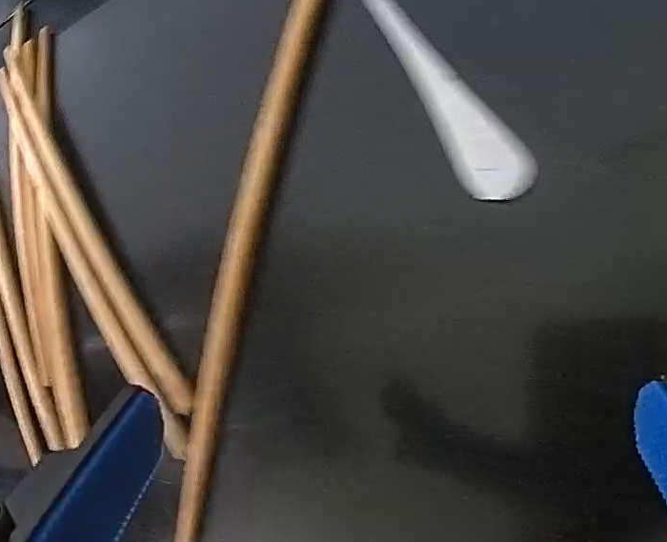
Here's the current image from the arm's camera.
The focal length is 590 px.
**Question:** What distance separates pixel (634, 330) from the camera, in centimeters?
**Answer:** approximately 14.1 cm

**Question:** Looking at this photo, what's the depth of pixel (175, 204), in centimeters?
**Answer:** approximately 21.3 cm

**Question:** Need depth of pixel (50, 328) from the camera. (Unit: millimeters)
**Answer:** approximately 228 mm

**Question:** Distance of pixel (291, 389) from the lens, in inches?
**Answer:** approximately 7.1 in

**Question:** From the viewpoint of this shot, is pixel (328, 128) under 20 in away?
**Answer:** yes

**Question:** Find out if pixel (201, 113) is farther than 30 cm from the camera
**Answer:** no

